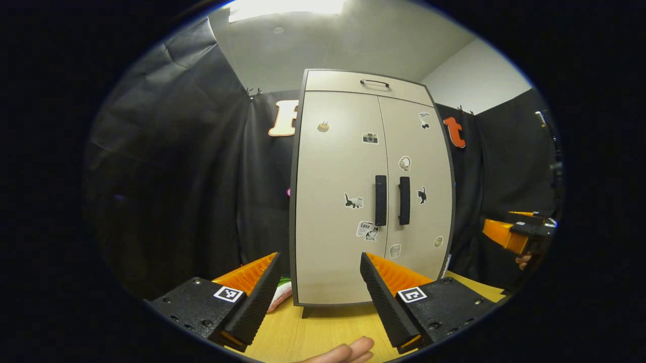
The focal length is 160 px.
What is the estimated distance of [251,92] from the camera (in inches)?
34.57

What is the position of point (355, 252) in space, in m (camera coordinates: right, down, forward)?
(0.086, 0.207, 0.392)

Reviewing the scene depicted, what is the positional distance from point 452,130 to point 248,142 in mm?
1294

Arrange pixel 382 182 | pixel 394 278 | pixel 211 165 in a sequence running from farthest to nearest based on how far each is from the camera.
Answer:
pixel 211 165, pixel 382 182, pixel 394 278

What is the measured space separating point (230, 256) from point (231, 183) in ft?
1.501

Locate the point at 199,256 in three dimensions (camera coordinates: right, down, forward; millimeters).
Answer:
(-511, 341, 453)

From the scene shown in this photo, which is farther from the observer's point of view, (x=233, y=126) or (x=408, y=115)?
(x=233, y=126)

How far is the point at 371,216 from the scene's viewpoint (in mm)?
401

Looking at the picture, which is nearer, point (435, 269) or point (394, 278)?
point (394, 278)

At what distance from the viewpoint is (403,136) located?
0.431 meters

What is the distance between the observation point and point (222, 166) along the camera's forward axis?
0.680 metres

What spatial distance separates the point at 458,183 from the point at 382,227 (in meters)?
0.684

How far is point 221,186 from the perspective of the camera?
0.682 meters

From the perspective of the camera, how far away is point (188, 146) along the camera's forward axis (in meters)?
0.420

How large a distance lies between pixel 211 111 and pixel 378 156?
0.698 meters

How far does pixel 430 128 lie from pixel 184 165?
2.865ft

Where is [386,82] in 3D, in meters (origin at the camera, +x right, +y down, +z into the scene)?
(0.245, -0.448, 0.471)

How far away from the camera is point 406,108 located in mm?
449

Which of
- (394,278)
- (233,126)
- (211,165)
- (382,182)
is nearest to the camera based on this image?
(394,278)

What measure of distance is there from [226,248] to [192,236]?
10.68 inches

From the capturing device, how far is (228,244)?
694mm

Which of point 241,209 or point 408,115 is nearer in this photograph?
point 408,115

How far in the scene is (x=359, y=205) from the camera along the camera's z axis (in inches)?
15.91
